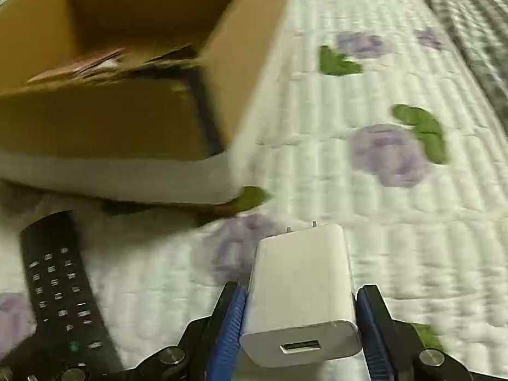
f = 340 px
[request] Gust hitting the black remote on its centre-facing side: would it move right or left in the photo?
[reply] Left.
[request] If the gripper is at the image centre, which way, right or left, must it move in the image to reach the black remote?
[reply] Left.
